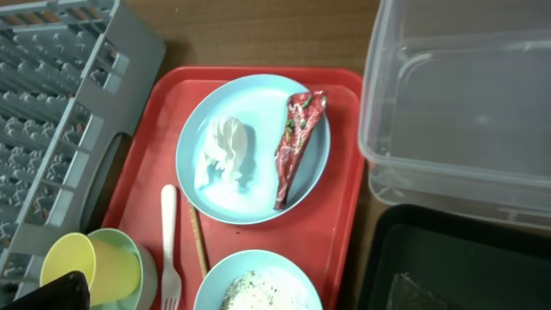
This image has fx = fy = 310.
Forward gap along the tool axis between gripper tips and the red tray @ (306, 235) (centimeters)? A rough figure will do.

Approximately 20 cm.

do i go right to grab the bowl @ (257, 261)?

yes

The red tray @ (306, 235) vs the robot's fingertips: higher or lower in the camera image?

The red tray @ (306, 235) is higher in the camera image.

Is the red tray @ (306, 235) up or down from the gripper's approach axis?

The gripper should go down.

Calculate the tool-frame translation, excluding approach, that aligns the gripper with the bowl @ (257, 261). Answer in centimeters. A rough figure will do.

It's 2 cm right and 13 cm down.

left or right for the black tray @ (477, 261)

Right!

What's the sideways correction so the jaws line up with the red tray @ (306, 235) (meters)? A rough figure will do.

0.07 m right, more or less.

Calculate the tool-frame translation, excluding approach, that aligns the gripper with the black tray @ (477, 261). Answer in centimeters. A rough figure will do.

You'd move 20 cm right and 11 cm down.

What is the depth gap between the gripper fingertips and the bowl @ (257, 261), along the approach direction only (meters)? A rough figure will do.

0.17 m in the pointing direction.

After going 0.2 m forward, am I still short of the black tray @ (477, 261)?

no

